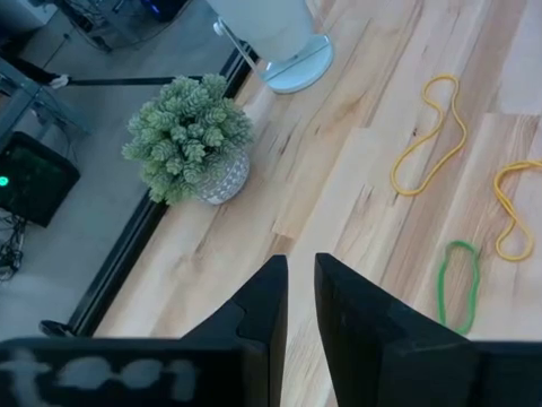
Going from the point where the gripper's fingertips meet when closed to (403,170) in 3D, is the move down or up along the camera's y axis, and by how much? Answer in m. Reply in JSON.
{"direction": "up", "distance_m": 0.053}

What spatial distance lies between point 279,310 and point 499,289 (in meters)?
0.266

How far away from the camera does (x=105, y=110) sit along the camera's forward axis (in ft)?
9.616

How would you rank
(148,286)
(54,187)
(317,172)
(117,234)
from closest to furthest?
1. (317,172)
2. (148,286)
3. (117,234)
4. (54,187)

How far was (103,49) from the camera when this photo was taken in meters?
3.609

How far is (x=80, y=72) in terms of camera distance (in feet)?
11.973

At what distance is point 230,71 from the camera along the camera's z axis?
22.88 inches

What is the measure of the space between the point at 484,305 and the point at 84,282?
2.091 m

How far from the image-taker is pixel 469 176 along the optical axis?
0.327 metres

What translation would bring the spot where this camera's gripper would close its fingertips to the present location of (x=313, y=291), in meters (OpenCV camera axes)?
(0.031, 0.064, 0.241)

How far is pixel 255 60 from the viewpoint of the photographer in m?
0.593

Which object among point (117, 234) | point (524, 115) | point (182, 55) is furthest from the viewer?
point (182, 55)

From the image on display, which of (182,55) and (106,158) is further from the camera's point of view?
(182,55)

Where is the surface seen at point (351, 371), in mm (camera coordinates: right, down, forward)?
(17, 35, 75)

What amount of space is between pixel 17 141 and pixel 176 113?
245.4 centimetres

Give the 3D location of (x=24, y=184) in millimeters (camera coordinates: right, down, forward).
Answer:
(-1608, -122, 2358)

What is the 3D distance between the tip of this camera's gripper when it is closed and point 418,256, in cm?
23.9

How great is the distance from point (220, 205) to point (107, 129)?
2.614 m

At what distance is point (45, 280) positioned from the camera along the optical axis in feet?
7.110

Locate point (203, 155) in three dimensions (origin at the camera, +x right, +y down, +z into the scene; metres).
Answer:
(-0.070, -0.050, 0.379)

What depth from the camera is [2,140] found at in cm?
229.0

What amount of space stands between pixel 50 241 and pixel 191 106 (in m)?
2.421

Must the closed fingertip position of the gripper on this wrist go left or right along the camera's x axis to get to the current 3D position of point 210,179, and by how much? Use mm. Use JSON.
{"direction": "left", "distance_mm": 79}

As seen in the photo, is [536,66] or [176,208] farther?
[176,208]

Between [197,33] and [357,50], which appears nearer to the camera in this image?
[357,50]

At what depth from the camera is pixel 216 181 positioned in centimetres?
42.6

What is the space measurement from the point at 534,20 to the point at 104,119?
2984mm
